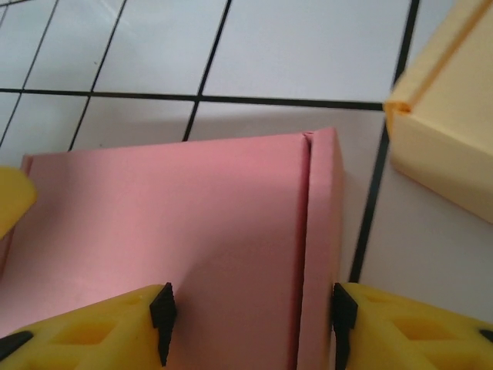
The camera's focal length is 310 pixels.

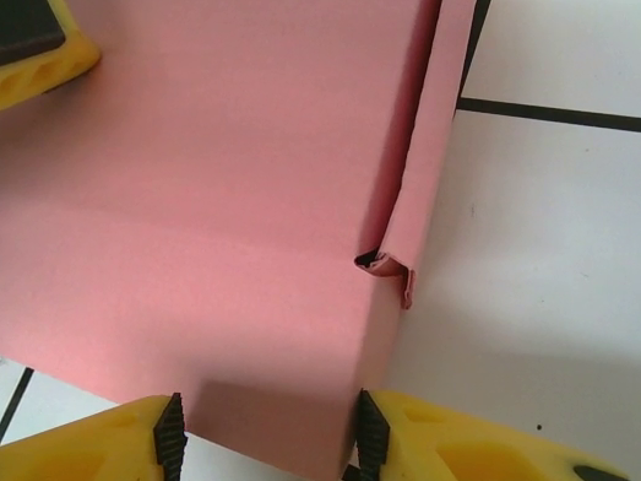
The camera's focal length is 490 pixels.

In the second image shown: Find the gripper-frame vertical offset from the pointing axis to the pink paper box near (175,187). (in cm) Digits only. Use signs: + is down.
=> -3.4
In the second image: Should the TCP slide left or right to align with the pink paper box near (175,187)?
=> left
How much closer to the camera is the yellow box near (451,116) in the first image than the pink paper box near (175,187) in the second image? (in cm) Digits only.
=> 3.8
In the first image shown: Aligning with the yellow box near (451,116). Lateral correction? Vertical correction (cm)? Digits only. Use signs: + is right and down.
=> [4.7, -5.5]
